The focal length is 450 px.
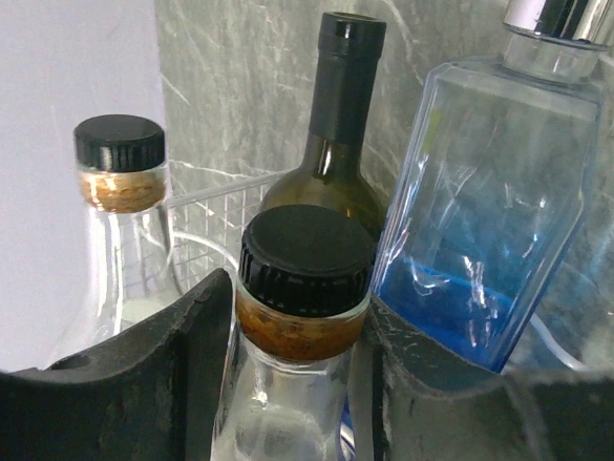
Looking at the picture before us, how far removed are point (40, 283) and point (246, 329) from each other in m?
0.471

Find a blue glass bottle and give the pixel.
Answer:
(483,213)

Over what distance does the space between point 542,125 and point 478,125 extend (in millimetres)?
18

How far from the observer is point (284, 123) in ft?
1.081

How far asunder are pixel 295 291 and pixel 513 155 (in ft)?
0.299

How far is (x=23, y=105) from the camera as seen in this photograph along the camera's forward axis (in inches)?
16.29

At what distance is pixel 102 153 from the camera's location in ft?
0.467

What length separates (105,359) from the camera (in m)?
0.076

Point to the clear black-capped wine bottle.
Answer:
(305, 255)

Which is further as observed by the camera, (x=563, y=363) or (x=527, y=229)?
(x=563, y=363)

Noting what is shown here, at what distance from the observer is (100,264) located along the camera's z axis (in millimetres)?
174

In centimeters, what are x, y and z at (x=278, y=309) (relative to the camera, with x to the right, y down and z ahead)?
(-0.6, 1.6, 9.3)

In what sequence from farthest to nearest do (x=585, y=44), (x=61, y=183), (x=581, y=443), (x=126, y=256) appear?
(x=61, y=183) > (x=126, y=256) > (x=585, y=44) > (x=581, y=443)

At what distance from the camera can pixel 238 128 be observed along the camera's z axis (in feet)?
1.251

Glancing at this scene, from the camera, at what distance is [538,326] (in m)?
0.203

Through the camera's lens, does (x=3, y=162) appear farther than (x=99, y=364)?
Yes

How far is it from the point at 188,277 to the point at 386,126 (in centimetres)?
38.1

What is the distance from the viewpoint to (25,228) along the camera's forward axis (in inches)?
17.89

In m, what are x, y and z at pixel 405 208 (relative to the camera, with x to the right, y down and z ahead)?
(0.036, -0.008, 0.165)
